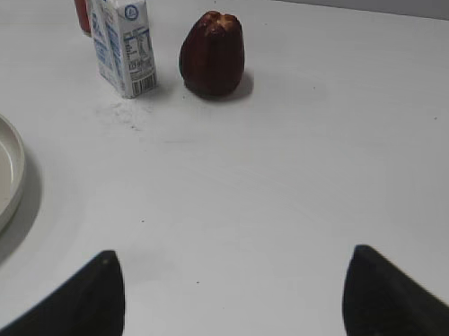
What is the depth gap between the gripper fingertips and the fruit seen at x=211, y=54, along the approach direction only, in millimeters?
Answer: Around 380 millimeters to go.
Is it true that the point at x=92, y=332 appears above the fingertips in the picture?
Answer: No.
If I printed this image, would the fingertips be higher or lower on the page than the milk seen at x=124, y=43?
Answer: In the image, the fingertips appear lower than the milk seen at x=124, y=43.
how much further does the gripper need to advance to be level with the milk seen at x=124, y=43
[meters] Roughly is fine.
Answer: Estimated 0.38 meters.
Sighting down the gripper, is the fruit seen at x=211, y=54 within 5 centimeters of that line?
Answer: yes
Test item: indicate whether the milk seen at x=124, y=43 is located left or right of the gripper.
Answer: Pretty sure it's left.
